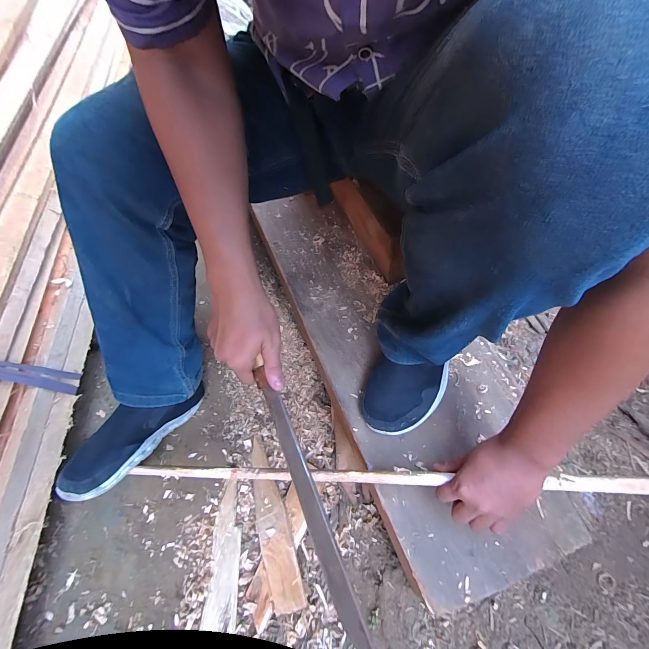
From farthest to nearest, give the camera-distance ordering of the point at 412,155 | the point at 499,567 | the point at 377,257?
1. the point at 377,257
2. the point at 499,567
3. the point at 412,155

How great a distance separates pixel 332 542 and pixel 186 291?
0.368 meters

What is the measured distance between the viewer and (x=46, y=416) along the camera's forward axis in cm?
44.5

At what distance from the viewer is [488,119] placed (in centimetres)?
11.9

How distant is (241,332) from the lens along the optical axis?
321 mm

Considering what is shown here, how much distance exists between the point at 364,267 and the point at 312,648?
667 mm

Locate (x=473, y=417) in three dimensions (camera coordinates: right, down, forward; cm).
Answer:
(23.7, 14.7, 48.1)

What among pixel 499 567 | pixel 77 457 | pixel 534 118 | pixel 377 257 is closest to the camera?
pixel 534 118

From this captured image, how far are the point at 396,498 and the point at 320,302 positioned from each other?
34.7 centimetres

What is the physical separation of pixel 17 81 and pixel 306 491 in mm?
789

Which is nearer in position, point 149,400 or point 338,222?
point 149,400

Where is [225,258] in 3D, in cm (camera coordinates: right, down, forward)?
(-9.9, -6.6, 30.4)

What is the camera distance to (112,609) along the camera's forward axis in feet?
1.514

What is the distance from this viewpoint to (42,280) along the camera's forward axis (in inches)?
18.78

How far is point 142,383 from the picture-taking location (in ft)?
1.573

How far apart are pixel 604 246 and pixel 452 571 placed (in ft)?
1.456

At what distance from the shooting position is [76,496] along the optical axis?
1.381 feet

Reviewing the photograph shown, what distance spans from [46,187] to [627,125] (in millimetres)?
711

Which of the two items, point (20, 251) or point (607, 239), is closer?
point (607, 239)

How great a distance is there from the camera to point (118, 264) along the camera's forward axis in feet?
1.182

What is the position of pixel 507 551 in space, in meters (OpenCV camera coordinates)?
(0.241, 0.299, 0.399)

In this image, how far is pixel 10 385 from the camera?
1.363 feet
